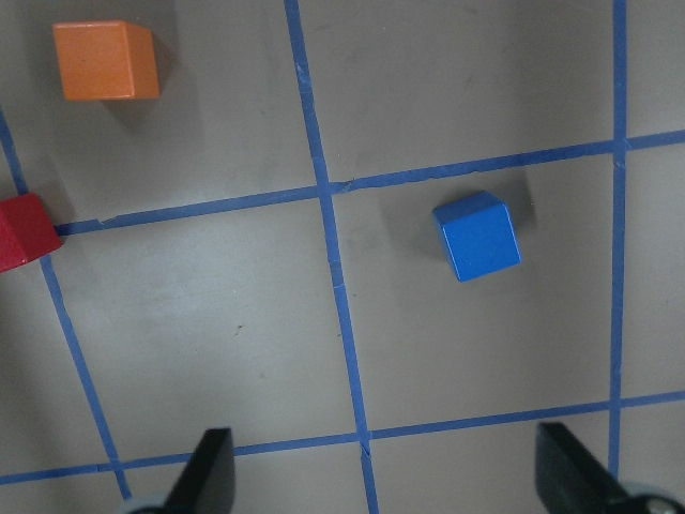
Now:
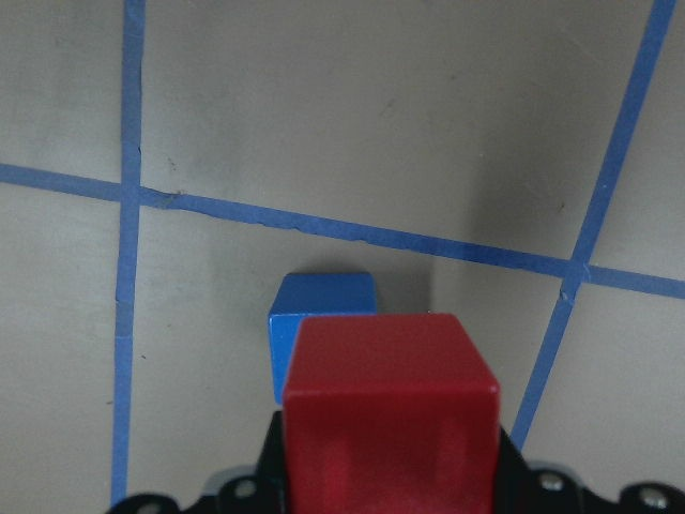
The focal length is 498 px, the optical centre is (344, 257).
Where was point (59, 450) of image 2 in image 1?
[312, 380]
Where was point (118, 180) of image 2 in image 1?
[315, 183]
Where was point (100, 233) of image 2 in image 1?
[310, 221]
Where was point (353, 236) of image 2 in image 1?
[468, 170]
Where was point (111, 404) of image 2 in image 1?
[340, 335]
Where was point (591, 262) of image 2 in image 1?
[627, 136]
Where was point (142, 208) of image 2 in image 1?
[333, 196]
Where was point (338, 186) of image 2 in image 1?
[451, 141]
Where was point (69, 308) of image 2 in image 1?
[300, 277]
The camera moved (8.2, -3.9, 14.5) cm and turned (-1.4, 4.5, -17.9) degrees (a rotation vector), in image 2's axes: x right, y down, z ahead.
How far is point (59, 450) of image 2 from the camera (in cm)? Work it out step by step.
Match in image 1: (312, 380)
Lens distortion: small
Corrected for the turn = (312, 380) rotated by (1.4, -4.5, 17.9) degrees = (239, 347)
Disparity in x = 239 - 59 = 180 px
Pixels from centre = 239 - 344 = -105 px
Depth = (focal length * move right - pixels from centre * move ahead) / disparity = (498 * 8.2 - (-105) * 14.5) / 180 = (4083.6 - (-1522.5)) / 180 = 5606.1 / 180 = 31.1 cm
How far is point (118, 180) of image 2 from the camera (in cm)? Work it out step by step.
Match in image 1: (315, 183)
Lens distortion: small
Corrected for the turn = (315, 183) rotated by (1.4, -4.5, 17.9) degrees = (302, 159)
Disparity in x = 302 - 118 = 184 px
Pixels from centre = 302 - 344 = -42 px
Depth = (focal length * move right - pixels from centre * move ahead) / disparity = (498 * 8.2 - (-42) * 14.5) / 184 = (4083.6 - (-609)) / 184 = 4692.6 / 184 = 25.5 cm
